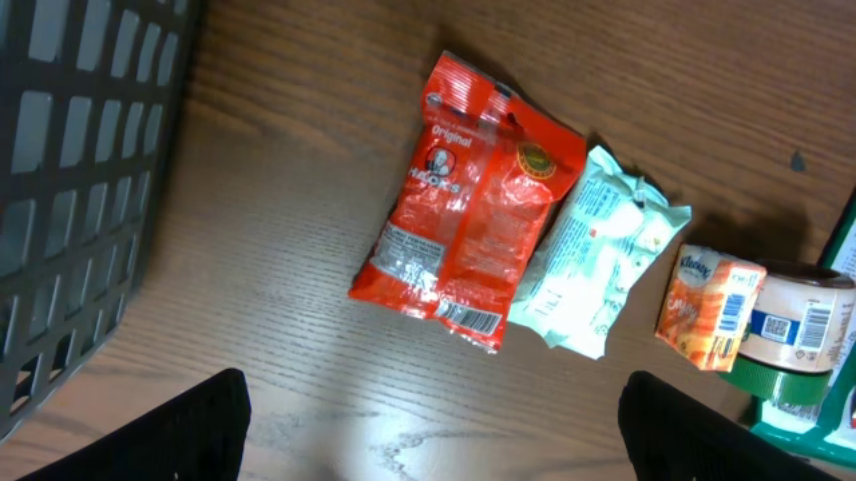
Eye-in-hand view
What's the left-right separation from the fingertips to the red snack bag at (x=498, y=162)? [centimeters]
Right 4.1 centimeters
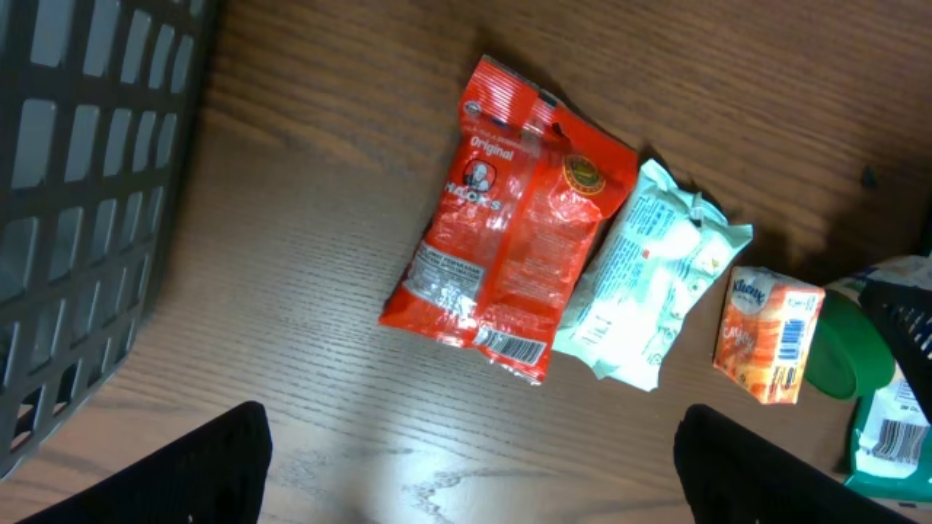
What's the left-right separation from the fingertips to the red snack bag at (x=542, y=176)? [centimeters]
Right 4.1 centimeters
